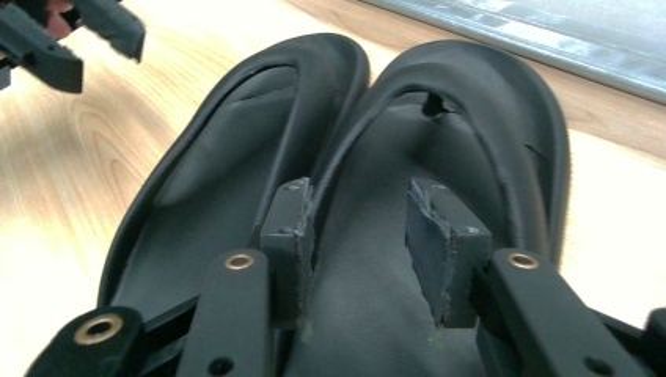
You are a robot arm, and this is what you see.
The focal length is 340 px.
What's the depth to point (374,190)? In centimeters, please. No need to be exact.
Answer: ~18 centimeters
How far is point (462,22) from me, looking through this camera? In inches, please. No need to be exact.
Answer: ~10 inches
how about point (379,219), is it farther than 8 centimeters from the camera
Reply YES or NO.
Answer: YES
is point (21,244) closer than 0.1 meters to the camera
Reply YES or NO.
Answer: NO
